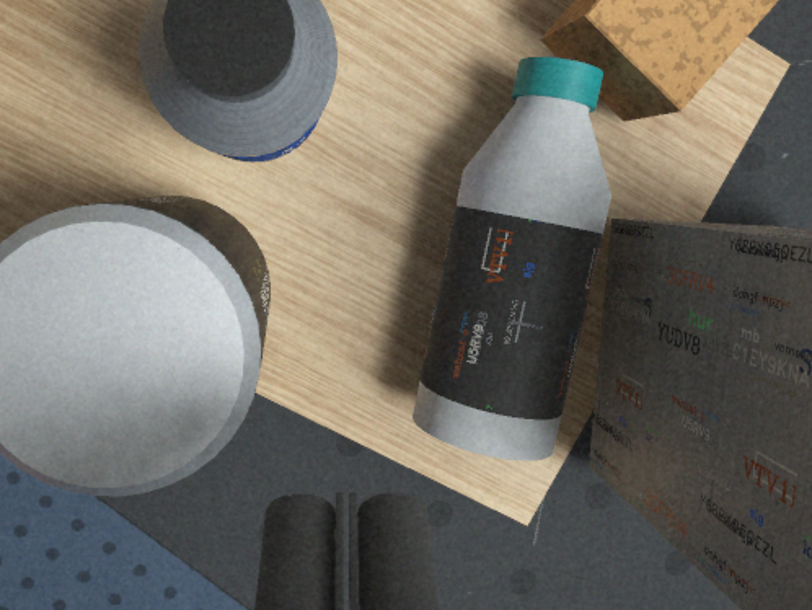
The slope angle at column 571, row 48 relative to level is 90°.
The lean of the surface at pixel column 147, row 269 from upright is 90°.
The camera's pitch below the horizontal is 76°.
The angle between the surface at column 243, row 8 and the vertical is 90°.
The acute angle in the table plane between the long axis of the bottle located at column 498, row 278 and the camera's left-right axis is 78°.
